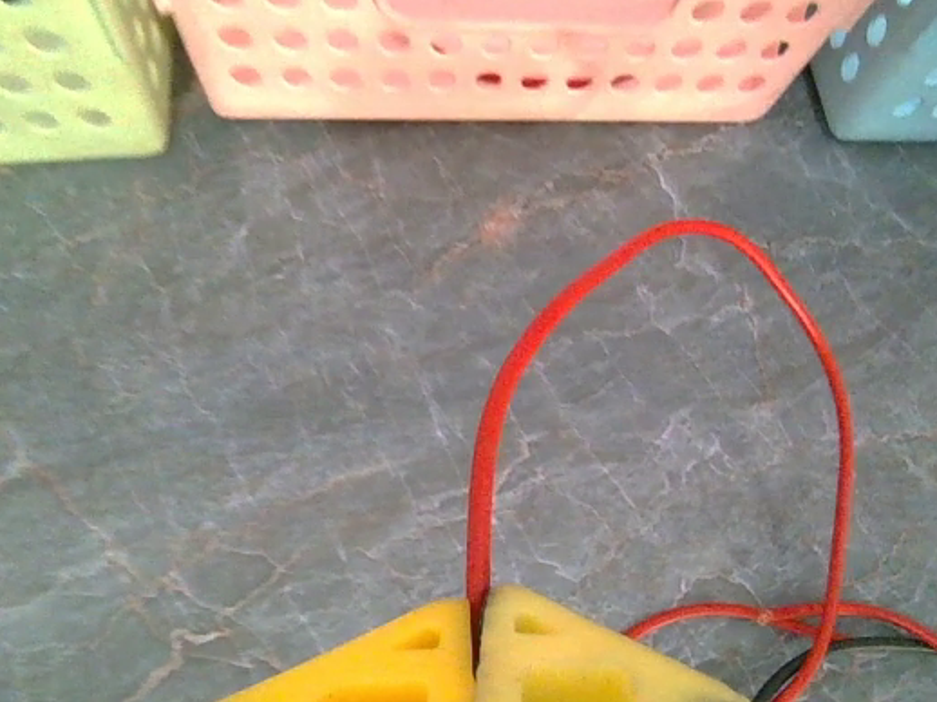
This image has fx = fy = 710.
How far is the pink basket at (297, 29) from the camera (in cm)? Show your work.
True size ≈ 19.3 cm
Edge pixels: (178, 26), (849, 26)
Size in the image = 849 − 178 = 671 px
Depth = focal length × true size / size in the image = 710 × 19.3 / 671 = 20.4 cm
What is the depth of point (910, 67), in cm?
21.6
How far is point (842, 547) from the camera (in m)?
0.203
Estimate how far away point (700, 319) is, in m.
0.228
